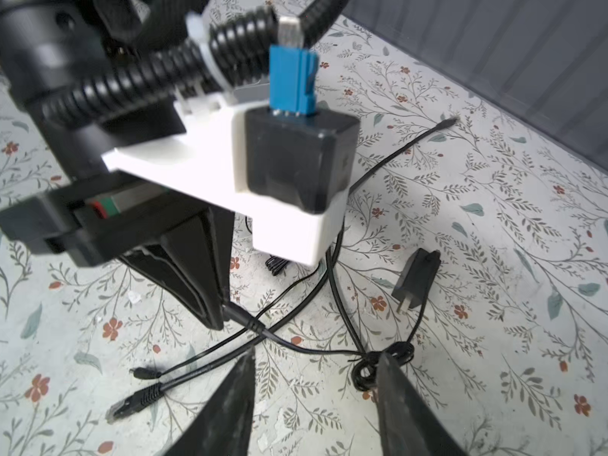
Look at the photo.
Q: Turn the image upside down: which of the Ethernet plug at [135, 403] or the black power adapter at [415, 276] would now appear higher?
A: The Ethernet plug
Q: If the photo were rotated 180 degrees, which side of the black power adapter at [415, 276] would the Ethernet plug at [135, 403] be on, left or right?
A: Right
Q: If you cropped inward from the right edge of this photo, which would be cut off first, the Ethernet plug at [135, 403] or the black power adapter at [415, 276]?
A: The black power adapter
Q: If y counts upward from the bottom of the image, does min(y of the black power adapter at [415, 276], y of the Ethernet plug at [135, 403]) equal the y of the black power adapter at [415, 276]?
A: No
